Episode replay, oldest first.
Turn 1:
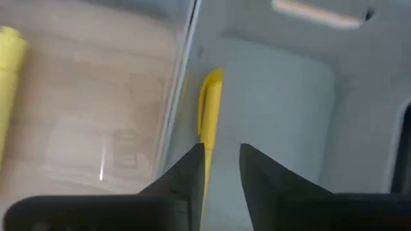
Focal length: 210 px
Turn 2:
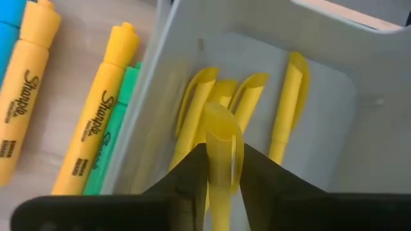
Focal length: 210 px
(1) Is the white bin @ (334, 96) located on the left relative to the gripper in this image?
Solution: no
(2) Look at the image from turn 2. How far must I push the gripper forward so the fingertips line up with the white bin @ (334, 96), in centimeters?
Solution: 4.8
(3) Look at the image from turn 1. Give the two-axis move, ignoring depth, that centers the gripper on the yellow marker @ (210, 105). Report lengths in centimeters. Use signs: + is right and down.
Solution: -0.6, -0.9
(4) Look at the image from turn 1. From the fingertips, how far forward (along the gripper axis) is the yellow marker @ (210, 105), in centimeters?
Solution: 5.3
